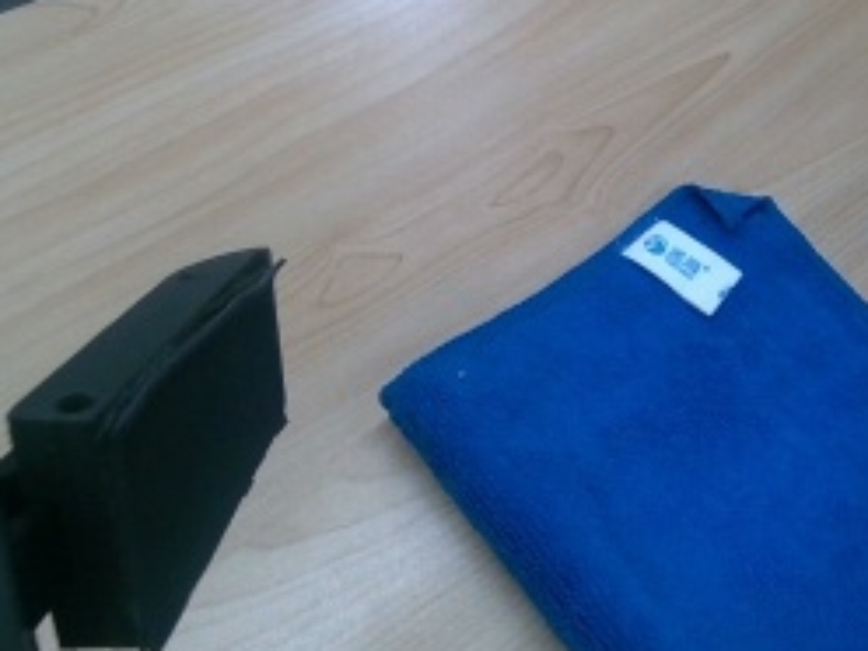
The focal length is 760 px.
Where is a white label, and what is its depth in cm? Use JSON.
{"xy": [684, 264], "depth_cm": 25.1}
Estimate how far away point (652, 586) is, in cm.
20.2
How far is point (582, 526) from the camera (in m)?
0.205
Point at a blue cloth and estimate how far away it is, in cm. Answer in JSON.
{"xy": [677, 456], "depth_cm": 22.2}
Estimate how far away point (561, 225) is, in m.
0.269
